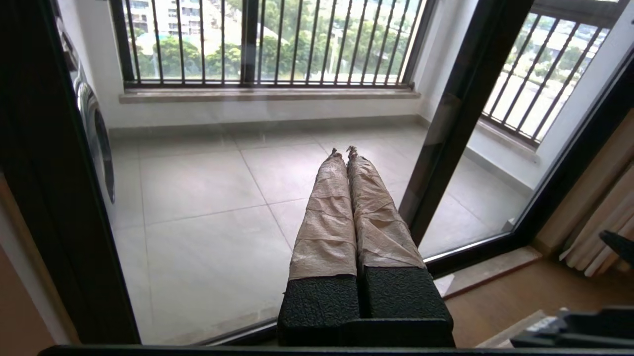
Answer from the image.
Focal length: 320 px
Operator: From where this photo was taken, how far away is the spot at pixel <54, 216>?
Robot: 55.5 cm.
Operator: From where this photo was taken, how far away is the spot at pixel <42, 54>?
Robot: 42.6 cm.
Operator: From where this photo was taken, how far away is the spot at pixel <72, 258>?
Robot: 62.1 cm.
